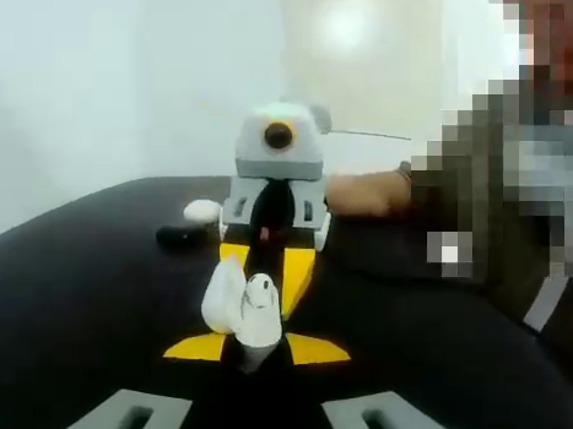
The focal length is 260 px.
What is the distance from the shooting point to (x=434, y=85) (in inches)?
26.87

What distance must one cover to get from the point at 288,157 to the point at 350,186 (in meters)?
0.153

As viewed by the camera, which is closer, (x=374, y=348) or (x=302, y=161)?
(x=374, y=348)

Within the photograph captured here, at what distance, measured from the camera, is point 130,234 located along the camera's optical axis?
0.284 meters

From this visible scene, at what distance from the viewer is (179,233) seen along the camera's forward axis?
0.267m

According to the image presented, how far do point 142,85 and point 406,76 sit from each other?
87.4 cm

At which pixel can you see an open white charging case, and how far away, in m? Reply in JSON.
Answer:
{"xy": [225, 296], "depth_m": 0.102}

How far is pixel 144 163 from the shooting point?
2.583 feet

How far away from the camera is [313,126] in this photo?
19.9 centimetres

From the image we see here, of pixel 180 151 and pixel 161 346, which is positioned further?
pixel 180 151

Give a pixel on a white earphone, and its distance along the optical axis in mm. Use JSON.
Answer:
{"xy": [258, 296], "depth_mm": 121}

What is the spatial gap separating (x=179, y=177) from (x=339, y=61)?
61.7 cm

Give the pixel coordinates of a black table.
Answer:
[41,305]

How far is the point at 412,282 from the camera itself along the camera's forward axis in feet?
0.654

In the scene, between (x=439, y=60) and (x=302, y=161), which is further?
(x=439, y=60)

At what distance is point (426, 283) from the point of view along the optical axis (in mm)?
195

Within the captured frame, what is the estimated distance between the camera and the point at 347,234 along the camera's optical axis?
30.7cm

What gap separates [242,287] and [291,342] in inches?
1.48

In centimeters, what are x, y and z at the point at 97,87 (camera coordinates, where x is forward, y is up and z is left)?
(49.7, 34.8, 49.6)

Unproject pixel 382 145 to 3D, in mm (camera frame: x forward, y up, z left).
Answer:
(769, 218, -308)
